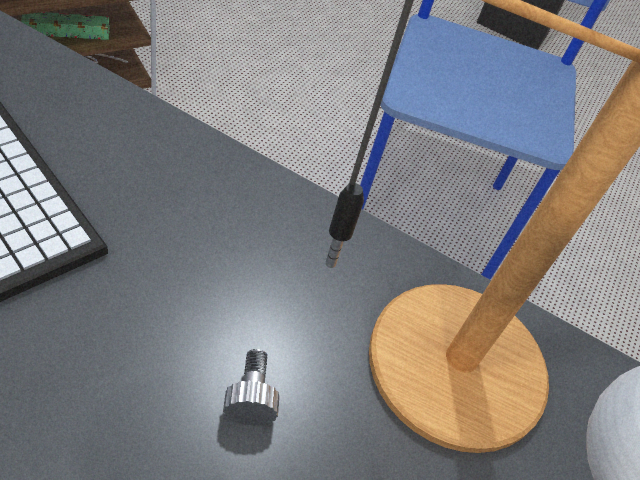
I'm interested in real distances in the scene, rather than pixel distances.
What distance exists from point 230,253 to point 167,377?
12.7 cm

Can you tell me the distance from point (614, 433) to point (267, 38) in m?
2.235

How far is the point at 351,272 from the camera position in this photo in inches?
23.21

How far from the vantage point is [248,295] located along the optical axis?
555 mm

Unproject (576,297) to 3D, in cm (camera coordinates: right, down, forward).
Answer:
(69.5, 15.6, 182.6)

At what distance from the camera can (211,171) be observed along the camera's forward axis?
63.6 cm

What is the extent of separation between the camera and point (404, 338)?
539mm

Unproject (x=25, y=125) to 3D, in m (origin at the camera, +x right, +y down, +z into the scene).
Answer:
(-0.275, -0.107, 0.629)

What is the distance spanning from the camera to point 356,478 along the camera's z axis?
0.474 metres

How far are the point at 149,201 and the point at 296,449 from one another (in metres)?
0.257

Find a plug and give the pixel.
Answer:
(344, 220)

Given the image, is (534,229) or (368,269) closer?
(534,229)

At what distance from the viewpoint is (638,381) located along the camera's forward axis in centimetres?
24.3

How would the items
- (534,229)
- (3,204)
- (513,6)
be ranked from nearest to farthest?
(513,6), (534,229), (3,204)

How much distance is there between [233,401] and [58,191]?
0.247 metres

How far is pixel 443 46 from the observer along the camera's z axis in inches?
64.76

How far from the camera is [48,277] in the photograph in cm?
52.5

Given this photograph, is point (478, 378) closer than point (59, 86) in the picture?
Yes
